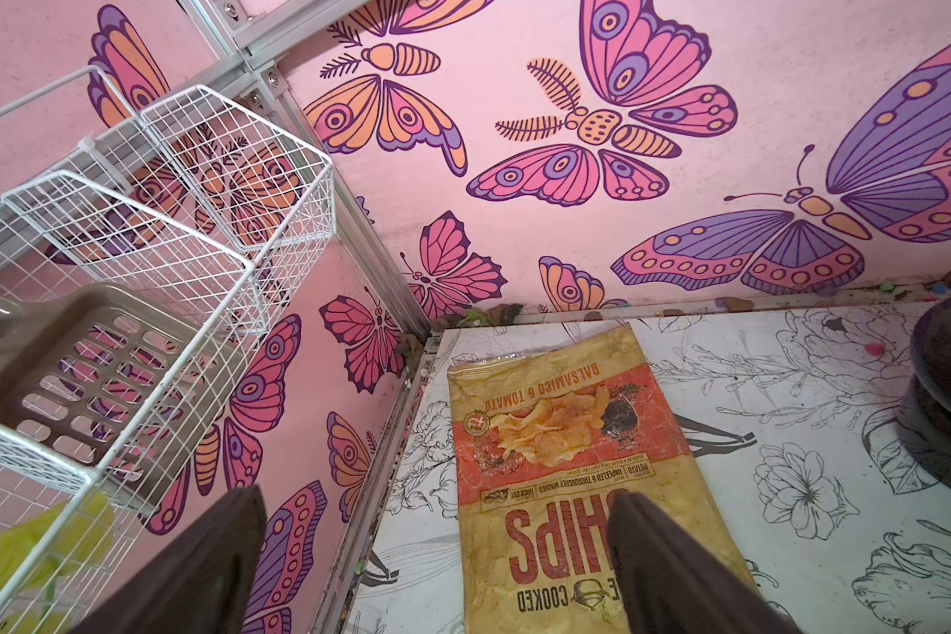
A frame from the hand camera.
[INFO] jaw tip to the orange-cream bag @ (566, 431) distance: 34.1 cm
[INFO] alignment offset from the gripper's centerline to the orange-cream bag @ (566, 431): 12.7 cm to the right, 21.5 cm down
